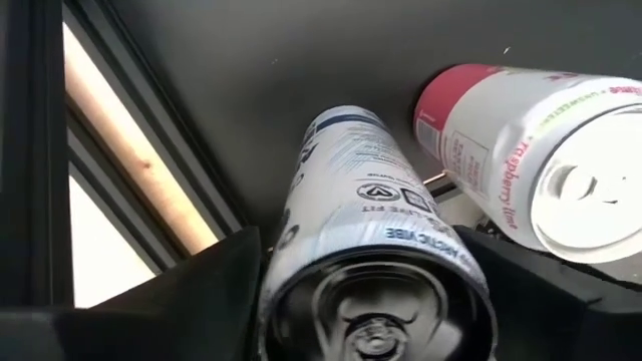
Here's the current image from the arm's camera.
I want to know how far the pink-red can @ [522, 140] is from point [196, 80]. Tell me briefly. roughly 188 millimetres
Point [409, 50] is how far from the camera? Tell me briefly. Around 194 millimetres.
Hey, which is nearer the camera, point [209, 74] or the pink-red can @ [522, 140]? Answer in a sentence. The pink-red can @ [522, 140] sits closer.
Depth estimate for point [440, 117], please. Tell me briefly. 166 millimetres, roughly.
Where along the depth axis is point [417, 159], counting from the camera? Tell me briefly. Looks like 222 millimetres.
